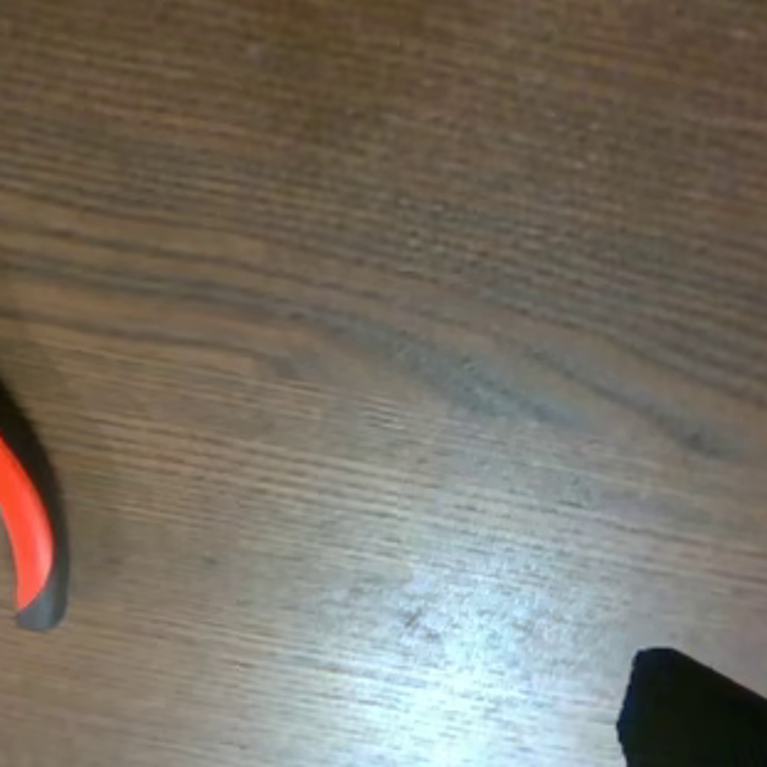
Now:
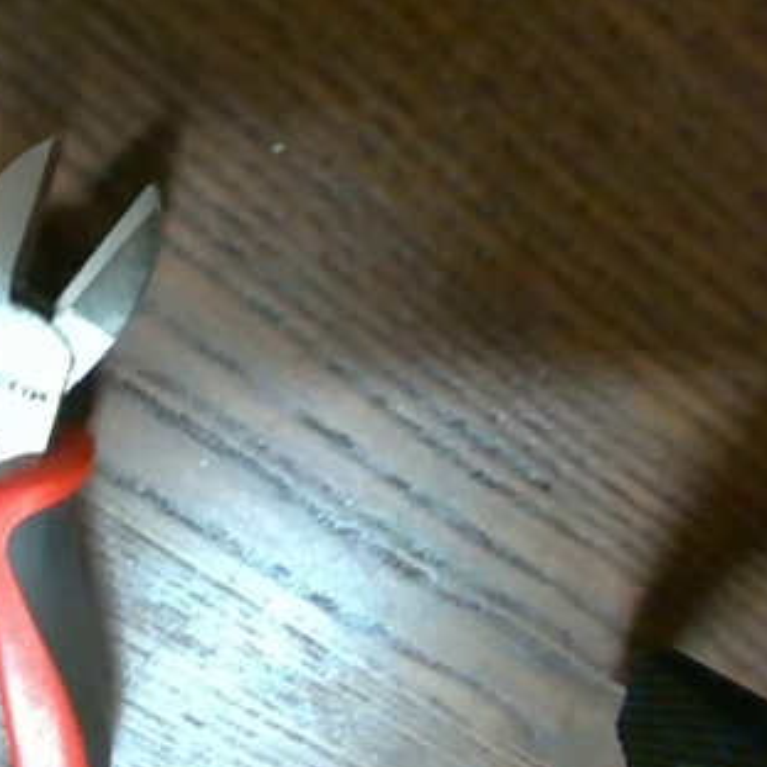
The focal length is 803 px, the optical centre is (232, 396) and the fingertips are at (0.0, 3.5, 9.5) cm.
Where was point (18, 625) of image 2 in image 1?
out of view
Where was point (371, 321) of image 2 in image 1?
[40, 165]
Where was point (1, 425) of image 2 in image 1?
out of view
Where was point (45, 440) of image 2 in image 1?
out of view
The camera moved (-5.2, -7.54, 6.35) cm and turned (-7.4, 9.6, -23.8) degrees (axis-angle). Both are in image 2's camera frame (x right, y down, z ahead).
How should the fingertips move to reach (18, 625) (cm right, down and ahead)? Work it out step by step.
Same point in image 1: out of view, so can't triangulate
Depth by eye: about 8.7 cm
Right of the camera = (x - centre x) * depth / focal length = (18 - 232) * 8.7 / 803 = -2.3 cm
Down from the camera = (y - centre y) * depth / focal length = (625 - 396) * 8.7 / 803 = 2.5 cm
Offset = (right, down, depth) - fingertips = (-2.3, 2.5, 8.7) - (0.0, 3.5, 9.5) = (-2.3, -1.0, -0.8) cm
Between the fingers? maybe
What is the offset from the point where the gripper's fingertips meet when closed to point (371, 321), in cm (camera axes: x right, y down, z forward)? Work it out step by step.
Same point in image 1: (40, 165)
Lens distortion: small
Without the rotation = (40, 165) rotated by (7.4, -9.6, 23.8) degrees = (26, -58)
Parallax in y = -58 - 321 = -379 px
Pixels from centre = -58 - 396 = -454 px
Depth = (focal length * move down - pixels from centre * move ahead) / parallax = (803 * (-7.54) - (-454) * 6.35) / (-379) = (-6054.62 - (-2882.9)) / (-379) = -3171.72 / (-379) = 8.4 cm
Right of the camera = (x - centre x) * depth / focal length = (371 - 232) * 8.4 / 803 = 1.5 cm
Down from the camera = (y - centre y) * depth / focal length = (321 - 396) * 8.4 / 803 = -0.8 cm
Offset = (right, down, depth) - fingertips = (1.5, -0.8, 8.4) - (0.0, 3.5, 9.5) = (1.5, -4.3, -1.1) cm
Between the fingers? no
